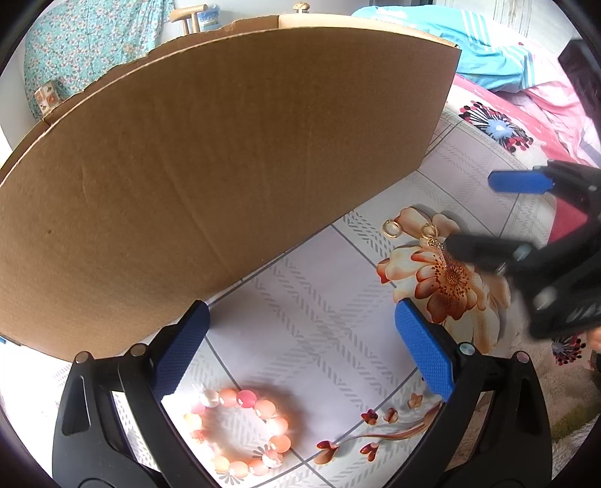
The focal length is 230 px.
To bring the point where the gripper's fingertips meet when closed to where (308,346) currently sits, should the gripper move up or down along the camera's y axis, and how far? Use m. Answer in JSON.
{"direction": "down", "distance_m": 0.019}

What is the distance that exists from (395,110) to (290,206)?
70mm

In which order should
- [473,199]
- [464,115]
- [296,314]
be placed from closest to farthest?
1. [296,314]
2. [473,199]
3. [464,115]

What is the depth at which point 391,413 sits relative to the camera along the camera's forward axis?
8.4 cm

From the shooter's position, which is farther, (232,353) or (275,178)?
(232,353)

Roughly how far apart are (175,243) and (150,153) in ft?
0.12

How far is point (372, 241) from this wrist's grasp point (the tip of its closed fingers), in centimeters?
5.5

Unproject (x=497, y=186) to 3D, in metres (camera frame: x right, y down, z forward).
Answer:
(0.163, -0.044, 0.137)

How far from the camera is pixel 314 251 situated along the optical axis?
13.5cm

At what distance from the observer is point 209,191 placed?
0.07 m

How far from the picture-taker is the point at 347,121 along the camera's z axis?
80mm

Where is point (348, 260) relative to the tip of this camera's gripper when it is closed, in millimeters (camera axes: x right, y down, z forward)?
(27, -22, 1)

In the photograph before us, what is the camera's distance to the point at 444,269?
0.13m

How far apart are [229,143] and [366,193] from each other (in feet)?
0.35

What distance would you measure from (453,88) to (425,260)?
309mm

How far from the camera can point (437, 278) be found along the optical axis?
0.12 m

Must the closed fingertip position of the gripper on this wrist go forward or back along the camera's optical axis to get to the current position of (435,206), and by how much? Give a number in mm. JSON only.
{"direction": "forward", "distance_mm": 24}

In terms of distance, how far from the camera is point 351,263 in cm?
13.1

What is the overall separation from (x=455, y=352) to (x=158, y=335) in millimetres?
114

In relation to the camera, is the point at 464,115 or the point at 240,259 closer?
the point at 240,259

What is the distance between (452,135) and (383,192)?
13.1cm

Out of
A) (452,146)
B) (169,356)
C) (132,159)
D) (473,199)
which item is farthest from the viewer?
(452,146)

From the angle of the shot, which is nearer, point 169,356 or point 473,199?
point 169,356

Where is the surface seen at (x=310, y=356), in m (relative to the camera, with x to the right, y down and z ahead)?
(0.004, 0.058, 0.103)

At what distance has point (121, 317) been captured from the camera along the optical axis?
0.08 m

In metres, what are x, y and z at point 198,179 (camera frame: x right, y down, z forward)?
(-0.030, -0.017, 0.061)

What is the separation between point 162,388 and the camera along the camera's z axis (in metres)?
0.06
